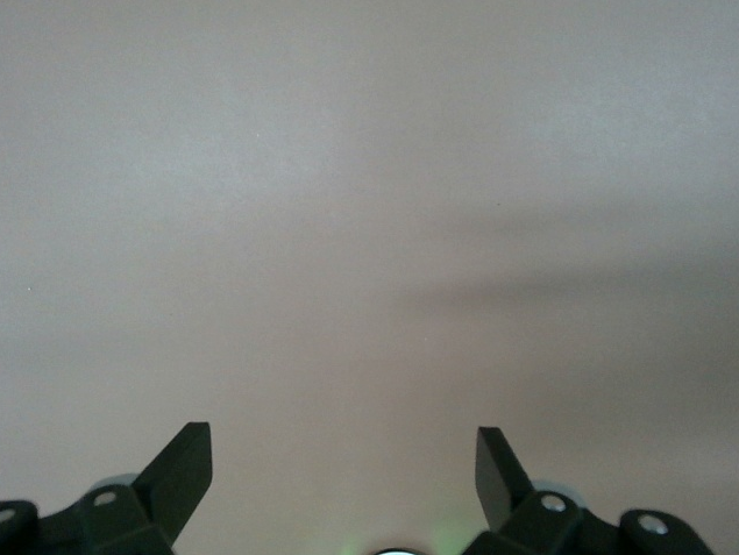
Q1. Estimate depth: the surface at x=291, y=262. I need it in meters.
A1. Somewhere near 0.602 meters.

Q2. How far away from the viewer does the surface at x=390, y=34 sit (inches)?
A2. Maybe 21.5 inches.

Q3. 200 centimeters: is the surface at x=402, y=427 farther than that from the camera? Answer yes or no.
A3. No

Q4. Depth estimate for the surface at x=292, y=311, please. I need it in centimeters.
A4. 61.4 centimeters or so.

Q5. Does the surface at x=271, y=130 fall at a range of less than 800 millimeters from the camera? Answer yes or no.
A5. Yes

